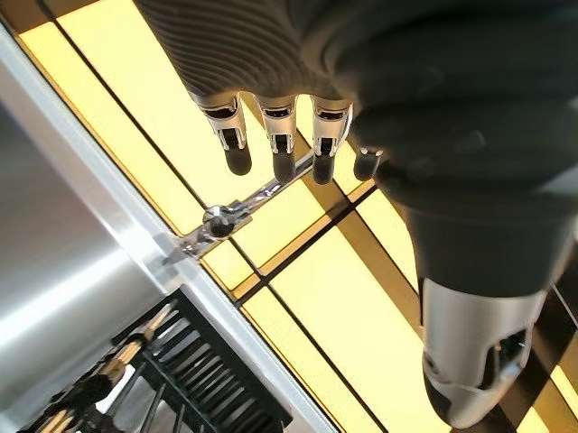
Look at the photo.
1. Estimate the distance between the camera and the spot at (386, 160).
It's roughly 6.5 cm from the lens.
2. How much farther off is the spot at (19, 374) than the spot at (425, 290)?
24.0 cm.
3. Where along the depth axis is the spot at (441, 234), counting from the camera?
It's roughly 6.2 cm from the lens.
